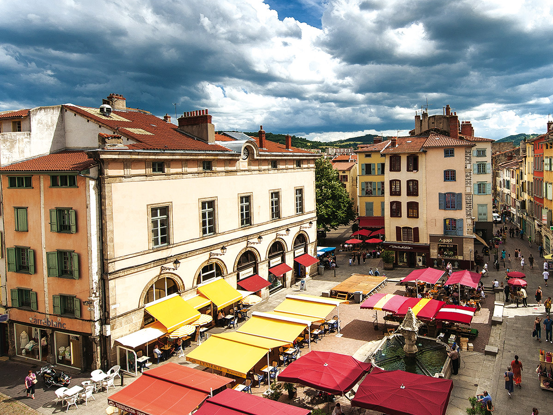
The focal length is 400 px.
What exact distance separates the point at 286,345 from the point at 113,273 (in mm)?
9337

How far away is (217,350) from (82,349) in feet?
26.7

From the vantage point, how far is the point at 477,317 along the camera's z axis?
25.6 m

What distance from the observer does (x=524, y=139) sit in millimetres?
53757

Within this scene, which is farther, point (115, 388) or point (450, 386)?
point (115, 388)

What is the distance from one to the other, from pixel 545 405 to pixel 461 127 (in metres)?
34.5

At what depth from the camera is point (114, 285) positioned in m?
20.9

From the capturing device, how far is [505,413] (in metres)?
15.8

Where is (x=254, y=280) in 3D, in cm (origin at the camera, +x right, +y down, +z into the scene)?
(-144, 515, 2951)

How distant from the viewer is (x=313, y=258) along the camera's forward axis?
36.6 meters

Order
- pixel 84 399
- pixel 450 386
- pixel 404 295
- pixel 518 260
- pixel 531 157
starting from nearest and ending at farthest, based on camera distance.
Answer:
pixel 450 386 → pixel 84 399 → pixel 404 295 → pixel 518 260 → pixel 531 157

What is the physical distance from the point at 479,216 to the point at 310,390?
117ft

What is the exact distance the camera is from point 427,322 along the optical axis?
920 inches

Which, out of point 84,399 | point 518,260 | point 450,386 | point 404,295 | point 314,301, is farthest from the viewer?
point 518,260

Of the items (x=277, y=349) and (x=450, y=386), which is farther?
(x=277, y=349)

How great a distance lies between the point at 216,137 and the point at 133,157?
12564mm

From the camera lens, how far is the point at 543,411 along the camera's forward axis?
52.1 feet

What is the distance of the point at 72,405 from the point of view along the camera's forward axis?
1885cm

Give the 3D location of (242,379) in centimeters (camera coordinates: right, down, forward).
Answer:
(-141, 761, 1876)

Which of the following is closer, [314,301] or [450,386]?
[450,386]

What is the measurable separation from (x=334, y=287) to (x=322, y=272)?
7962mm

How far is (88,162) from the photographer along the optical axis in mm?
20747

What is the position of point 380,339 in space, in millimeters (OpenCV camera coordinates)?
(6043, 7488, 23184)
